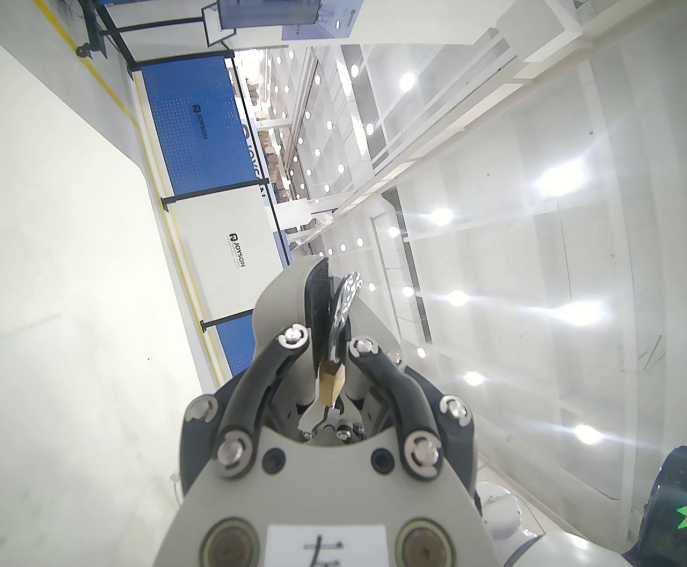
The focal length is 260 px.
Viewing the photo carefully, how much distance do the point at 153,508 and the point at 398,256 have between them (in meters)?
9.29

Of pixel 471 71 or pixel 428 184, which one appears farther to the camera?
pixel 428 184

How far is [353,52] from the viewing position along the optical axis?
763.8cm

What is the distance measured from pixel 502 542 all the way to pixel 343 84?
10.40 metres

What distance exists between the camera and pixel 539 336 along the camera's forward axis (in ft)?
18.99

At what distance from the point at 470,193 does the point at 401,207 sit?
8.556 feet

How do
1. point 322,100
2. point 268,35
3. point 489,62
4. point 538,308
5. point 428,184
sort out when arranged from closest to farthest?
point 268,35 → point 489,62 → point 538,308 → point 428,184 → point 322,100

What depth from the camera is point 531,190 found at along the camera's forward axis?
506.5cm

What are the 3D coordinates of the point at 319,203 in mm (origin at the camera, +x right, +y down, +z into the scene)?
(-573, -3164, 10129)

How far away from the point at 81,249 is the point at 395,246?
9.32 m

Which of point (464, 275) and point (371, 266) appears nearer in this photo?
point (464, 275)

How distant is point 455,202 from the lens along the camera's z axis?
685.1 cm

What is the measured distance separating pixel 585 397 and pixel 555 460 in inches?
94.34

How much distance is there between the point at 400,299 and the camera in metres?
9.68

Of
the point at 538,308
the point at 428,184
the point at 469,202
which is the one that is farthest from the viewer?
the point at 428,184

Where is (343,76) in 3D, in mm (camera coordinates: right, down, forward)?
(327, -6749, 8089)

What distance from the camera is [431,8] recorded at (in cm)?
264.2

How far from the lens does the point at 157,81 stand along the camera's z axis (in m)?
2.42

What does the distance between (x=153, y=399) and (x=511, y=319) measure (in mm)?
7681

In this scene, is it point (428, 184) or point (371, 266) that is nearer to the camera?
point (428, 184)

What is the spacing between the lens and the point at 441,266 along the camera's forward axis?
7889mm

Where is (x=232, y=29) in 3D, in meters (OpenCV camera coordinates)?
(-0.843, -2.120, 1.987)

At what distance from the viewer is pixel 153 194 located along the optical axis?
97.15 inches
